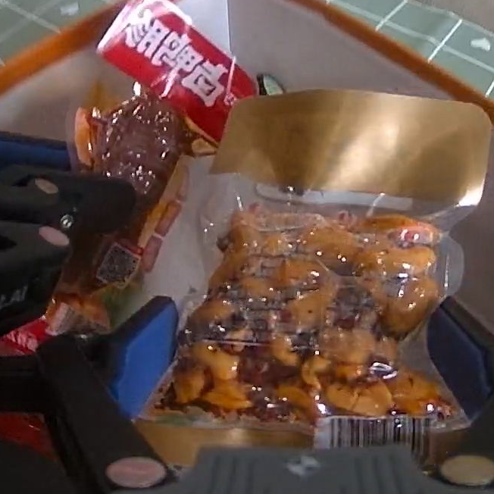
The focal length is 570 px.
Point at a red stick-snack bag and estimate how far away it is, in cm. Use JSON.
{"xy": [151, 41], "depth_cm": 19.4}
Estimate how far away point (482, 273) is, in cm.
23.7
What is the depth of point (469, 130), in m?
0.144
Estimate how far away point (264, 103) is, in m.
0.164
